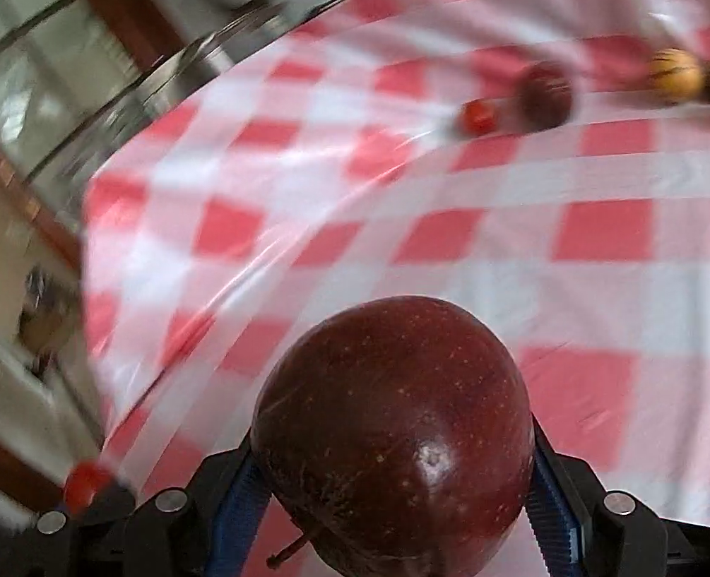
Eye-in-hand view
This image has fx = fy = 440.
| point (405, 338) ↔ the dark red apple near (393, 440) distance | 0.8 inches. |
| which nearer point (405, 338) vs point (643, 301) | Point (405, 338). |
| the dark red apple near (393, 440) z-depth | 2.7 inches. |
